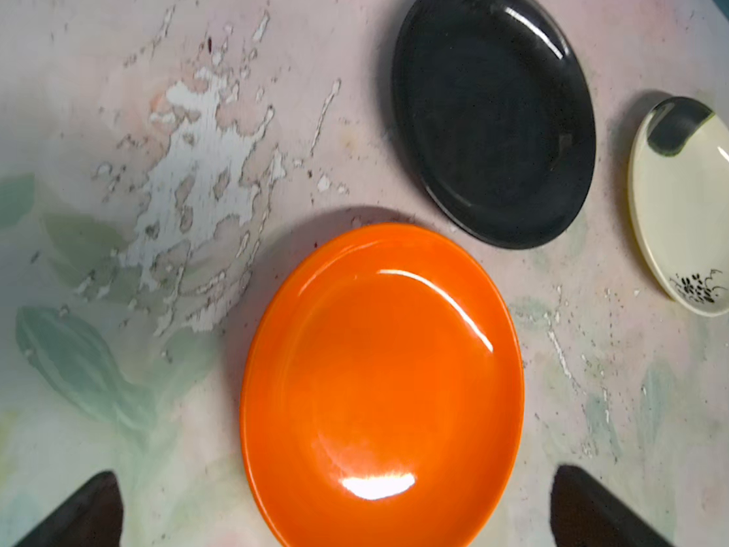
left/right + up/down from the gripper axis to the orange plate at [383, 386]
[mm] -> Right: 26 mm; down: 70 mm
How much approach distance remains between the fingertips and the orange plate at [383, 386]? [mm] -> 98 mm
